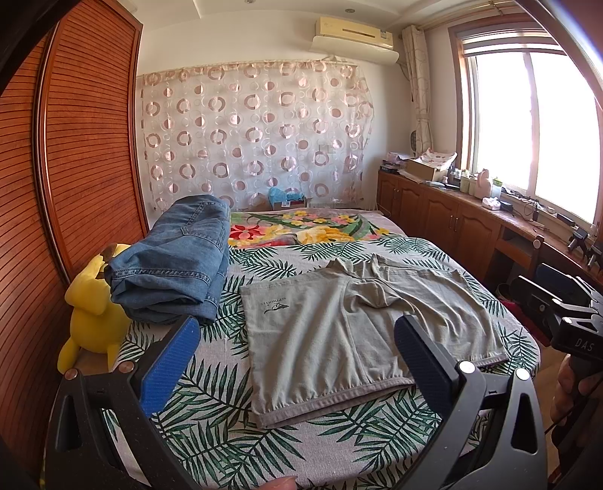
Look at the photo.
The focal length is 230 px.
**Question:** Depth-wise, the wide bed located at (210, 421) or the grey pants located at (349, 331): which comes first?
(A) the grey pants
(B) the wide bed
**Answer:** (B) the wide bed

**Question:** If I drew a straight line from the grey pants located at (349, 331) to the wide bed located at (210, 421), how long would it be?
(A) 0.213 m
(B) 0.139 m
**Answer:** (A) 0.213 m

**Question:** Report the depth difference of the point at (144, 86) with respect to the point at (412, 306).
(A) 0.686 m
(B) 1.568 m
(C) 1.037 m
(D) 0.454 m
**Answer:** (C) 1.037 m

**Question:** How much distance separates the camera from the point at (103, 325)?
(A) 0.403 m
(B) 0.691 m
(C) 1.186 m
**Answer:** (A) 0.403 m

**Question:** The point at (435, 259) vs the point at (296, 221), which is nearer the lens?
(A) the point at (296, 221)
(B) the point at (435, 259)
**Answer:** (B) the point at (435, 259)

